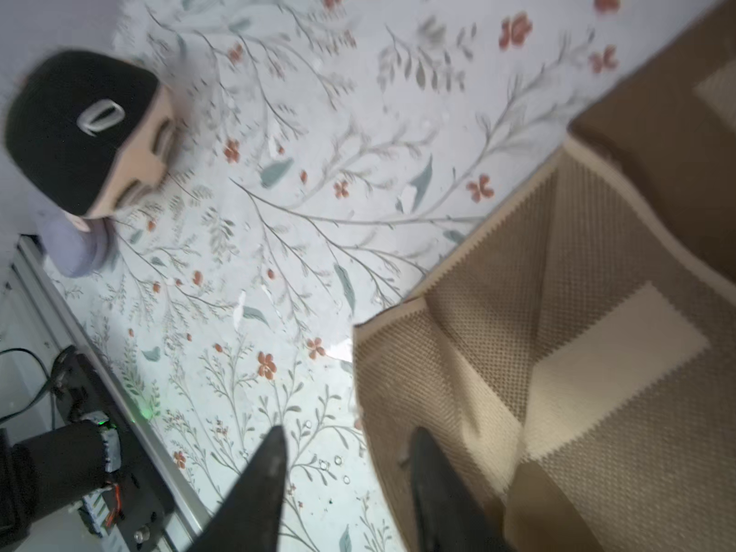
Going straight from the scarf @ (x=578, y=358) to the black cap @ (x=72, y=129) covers 32.9 cm.
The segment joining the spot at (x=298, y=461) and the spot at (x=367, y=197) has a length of 17.8 cm.
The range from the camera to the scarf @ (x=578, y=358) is 15.1 cm.
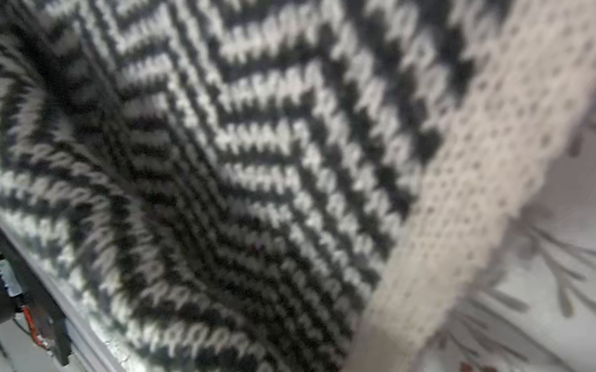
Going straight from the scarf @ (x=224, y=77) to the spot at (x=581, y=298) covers 8.3 cm.
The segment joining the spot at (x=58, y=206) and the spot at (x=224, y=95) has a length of 5.4 cm.
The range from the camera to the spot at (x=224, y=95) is 8.8 cm.
